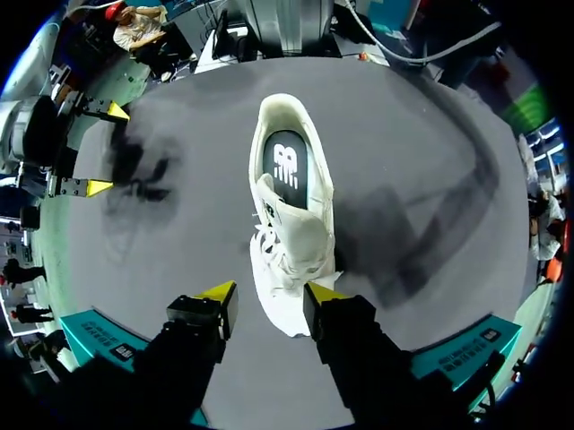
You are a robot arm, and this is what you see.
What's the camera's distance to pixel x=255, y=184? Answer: 19.1 centimeters.
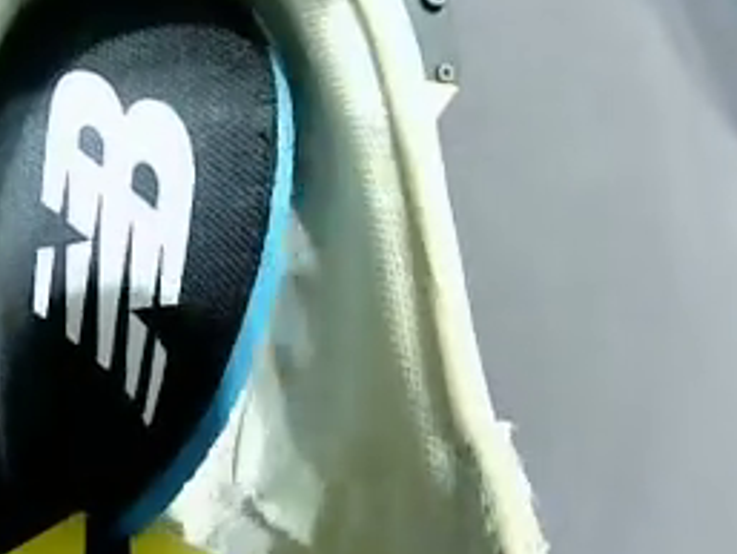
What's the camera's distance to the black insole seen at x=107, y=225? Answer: 8.4 centimeters.
